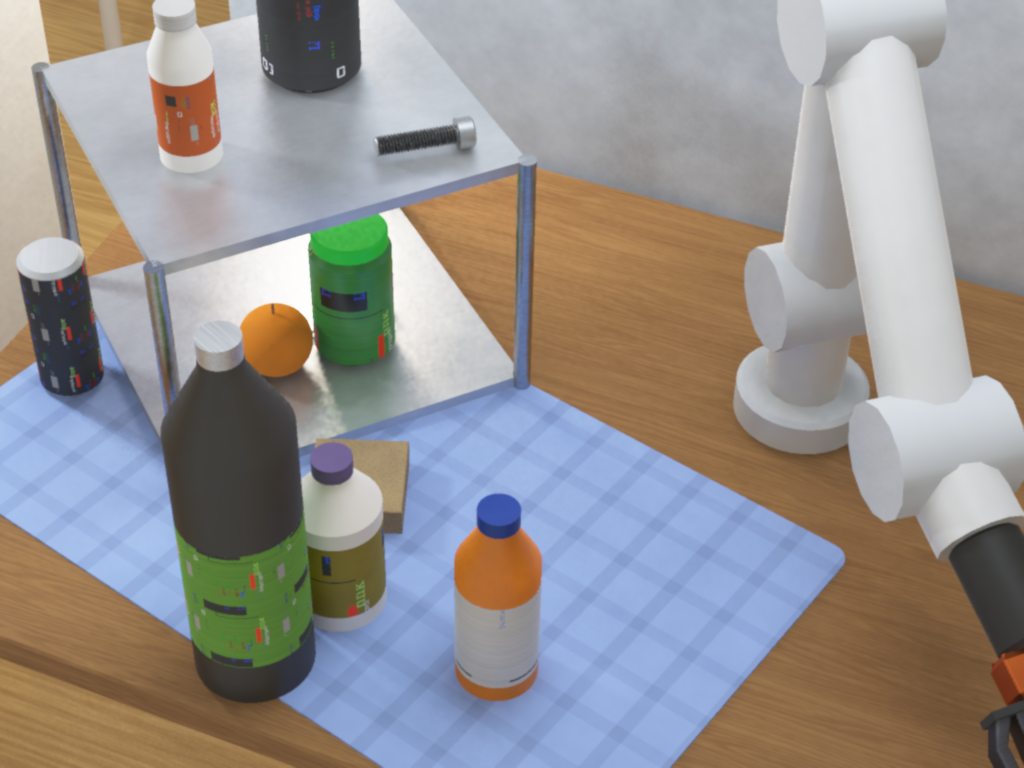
Which one's further back, the spot at x=1011, y=724 or the bolt near x=429, y=138? Tell me briefly.
Answer:
The bolt near x=429, y=138, I'd say.
Report the depth value at the bottle near x=239, y=523. [meters] Tell me briefly.
Answer:
1.26 meters.
Is the spot at x=285, y=540 nearer to the camera than the jar near x=352, y=291, or the other way round? Answer in a sentence.
Answer:
Pretty sure it's the spot at x=285, y=540.
How far away does the spot at x=263, y=329 sit from the point where this was shot in meters? Tell me briefly.
Answer:
1.58 meters from the camera.
Distance from the bottle near x=239, y=523 to the jar near x=352, y=291 in meters? Answer in a sentence.
Answer:
It's about 0.36 meters.
